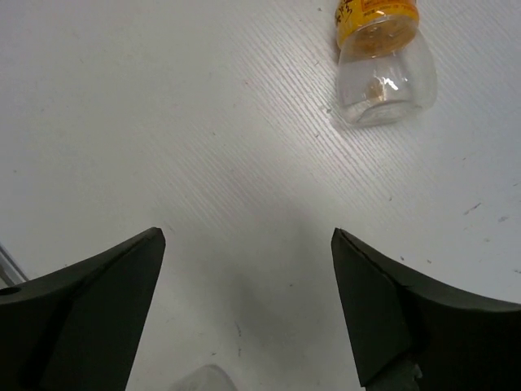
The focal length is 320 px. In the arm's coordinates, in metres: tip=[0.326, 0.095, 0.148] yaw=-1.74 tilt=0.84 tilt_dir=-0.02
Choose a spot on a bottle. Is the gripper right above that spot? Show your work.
Bottle: pixel (387, 83)
Spot straight below the gripper: (277, 209)
Offset right in the image ≈ 0.081 m
Offset up in the image ≈ 0.095 m
Image right, in the arm's axes = (cos(yaw), sin(yaw)) = (cos(-1.74), sin(-1.74)) = (-0.168, -0.986)
Image up, in the arm's axes = (-sin(yaw), cos(yaw)) = (0.986, -0.168)
Move = offset right × image right + offset up × image up = 0.081 × (-0.168, -0.986) + 0.095 × (0.986, -0.168) = (0.080, -0.096) m
New position = tip + move = (0.326, 0.095) + (0.080, -0.096) = (0.406, -0.001) m
Length of the move = √(0.080² + (-0.096)²) = 0.125 m
Lined up (within 0.02 m)? 0.125 ≥ 0.02, so no
